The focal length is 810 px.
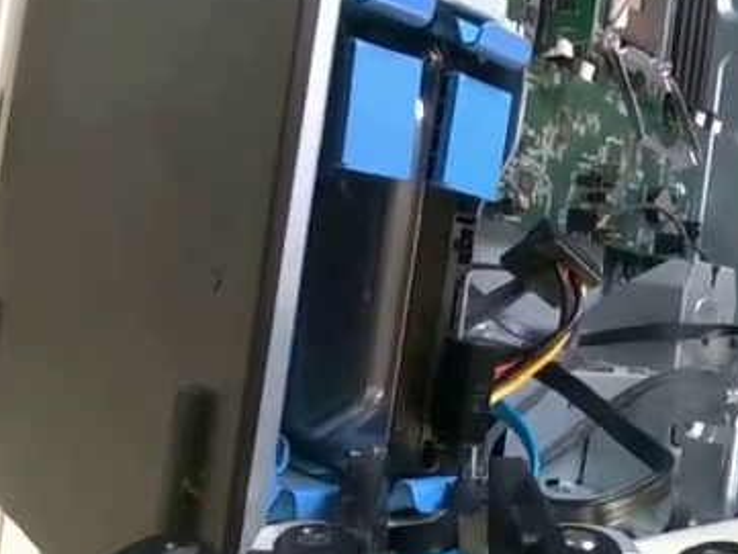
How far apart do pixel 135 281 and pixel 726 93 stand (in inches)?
17.53

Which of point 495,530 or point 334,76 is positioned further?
point 334,76

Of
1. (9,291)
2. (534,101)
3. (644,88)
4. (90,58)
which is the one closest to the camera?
(90,58)

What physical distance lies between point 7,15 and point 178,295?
16.6cm

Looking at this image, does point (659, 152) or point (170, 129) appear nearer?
point (170, 129)

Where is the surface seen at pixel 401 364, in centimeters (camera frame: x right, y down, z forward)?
(0.8, 2.0, 18.6)

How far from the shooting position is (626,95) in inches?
17.68

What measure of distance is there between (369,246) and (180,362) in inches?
2.06

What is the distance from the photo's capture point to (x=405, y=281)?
184mm

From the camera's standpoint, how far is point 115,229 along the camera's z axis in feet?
0.62

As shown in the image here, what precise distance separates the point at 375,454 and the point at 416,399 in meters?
0.02

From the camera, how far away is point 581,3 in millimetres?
382

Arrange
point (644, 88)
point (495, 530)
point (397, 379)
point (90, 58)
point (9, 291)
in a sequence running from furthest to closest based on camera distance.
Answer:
point (644, 88) > point (9, 291) > point (90, 58) > point (397, 379) > point (495, 530)

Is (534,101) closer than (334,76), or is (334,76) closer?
(334,76)

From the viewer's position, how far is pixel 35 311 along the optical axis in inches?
8.80

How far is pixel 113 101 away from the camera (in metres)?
0.20

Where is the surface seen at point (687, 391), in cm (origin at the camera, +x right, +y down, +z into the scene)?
(11.4, 4.1, 28.8)

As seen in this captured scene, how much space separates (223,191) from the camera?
5.94 inches

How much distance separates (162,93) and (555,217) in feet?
0.93

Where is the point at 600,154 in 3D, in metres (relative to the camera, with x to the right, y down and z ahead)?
(0.128, -0.068, 0.443)

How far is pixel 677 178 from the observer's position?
498 millimetres

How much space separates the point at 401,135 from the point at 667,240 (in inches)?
14.16

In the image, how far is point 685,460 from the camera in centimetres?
28.5
